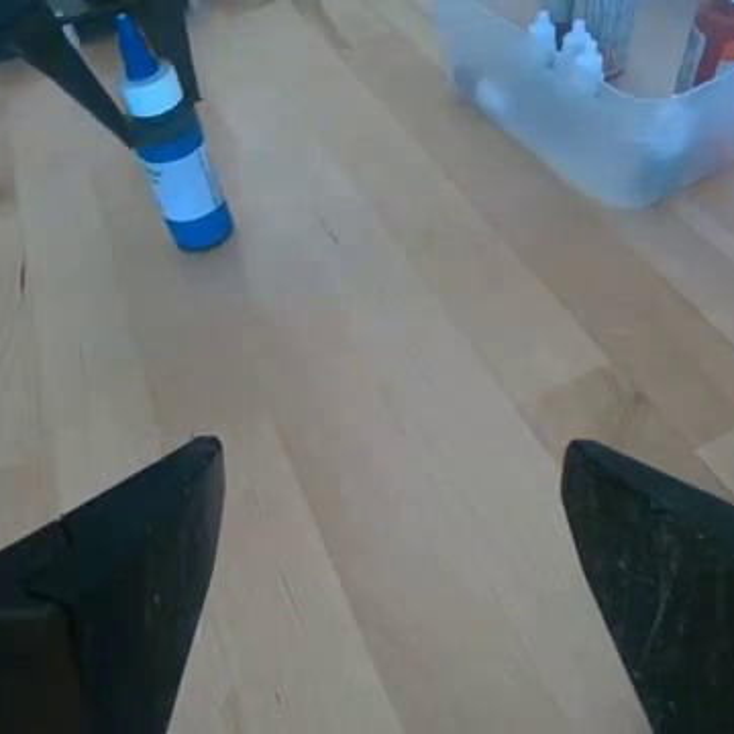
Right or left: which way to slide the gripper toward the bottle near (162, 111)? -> Left
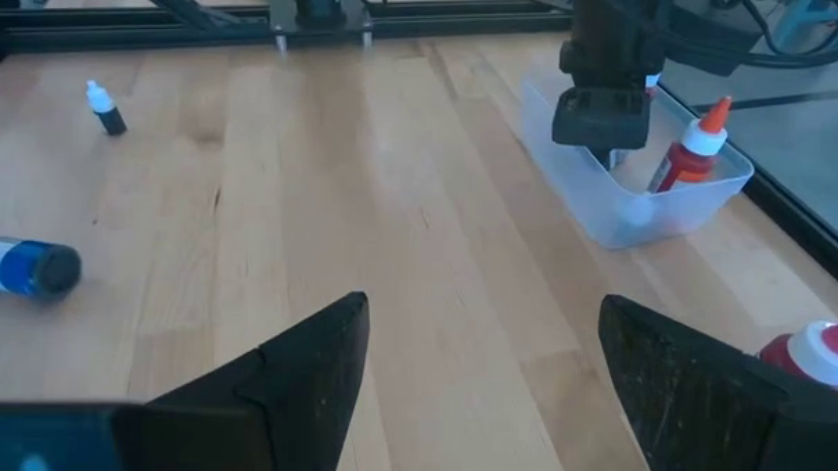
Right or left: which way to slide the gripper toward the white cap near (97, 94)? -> Left
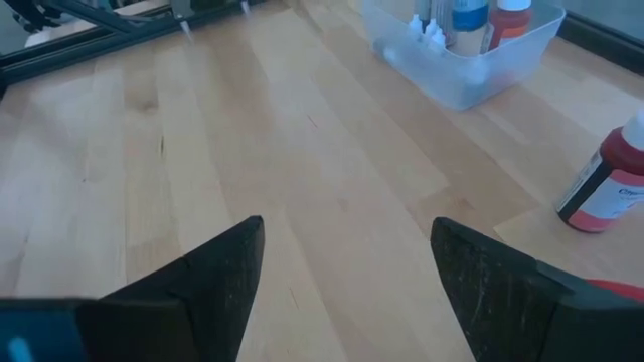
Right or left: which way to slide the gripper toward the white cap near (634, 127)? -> Right
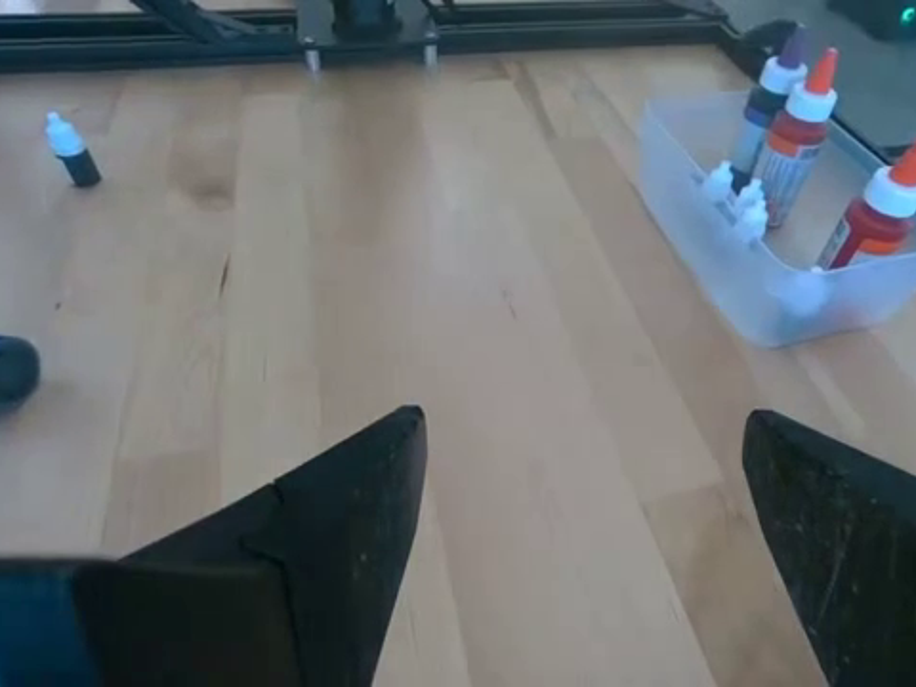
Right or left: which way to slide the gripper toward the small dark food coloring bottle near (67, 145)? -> Left
